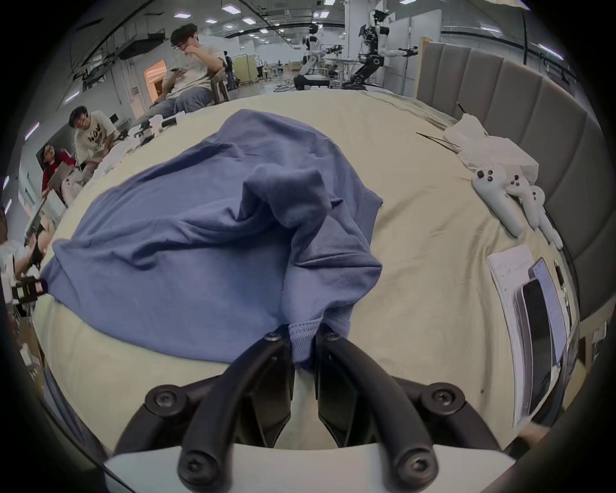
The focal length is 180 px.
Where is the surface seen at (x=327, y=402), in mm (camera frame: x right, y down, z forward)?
(10, 79, 70)

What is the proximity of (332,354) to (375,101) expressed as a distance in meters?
0.72

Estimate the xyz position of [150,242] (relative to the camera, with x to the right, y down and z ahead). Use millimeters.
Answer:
(-164, -4, 144)

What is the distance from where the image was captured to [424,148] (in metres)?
0.27

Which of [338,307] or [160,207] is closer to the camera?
[338,307]

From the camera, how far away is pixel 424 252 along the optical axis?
147 millimetres

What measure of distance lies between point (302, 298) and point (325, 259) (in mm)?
31

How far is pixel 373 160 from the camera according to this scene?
9.15 inches

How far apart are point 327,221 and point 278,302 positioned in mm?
70

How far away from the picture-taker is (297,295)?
4.41 inches

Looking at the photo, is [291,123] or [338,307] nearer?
[338,307]

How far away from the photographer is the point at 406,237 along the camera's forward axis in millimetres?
157

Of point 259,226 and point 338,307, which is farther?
point 259,226

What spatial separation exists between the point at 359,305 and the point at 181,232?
0.17m

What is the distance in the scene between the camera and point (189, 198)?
0.20 meters

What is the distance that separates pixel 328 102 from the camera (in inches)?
17.24

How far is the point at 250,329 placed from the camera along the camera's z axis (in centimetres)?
12.2

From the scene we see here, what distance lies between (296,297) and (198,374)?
9.9cm

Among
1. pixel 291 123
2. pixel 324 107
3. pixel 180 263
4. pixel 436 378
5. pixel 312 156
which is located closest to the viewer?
pixel 436 378

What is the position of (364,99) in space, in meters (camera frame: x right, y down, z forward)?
(0.200, -0.525, 0.489)

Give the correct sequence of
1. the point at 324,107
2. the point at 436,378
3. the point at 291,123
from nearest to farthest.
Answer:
the point at 436,378 < the point at 291,123 < the point at 324,107

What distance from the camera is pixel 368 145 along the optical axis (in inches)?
10.21

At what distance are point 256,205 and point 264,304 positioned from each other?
0.08 metres
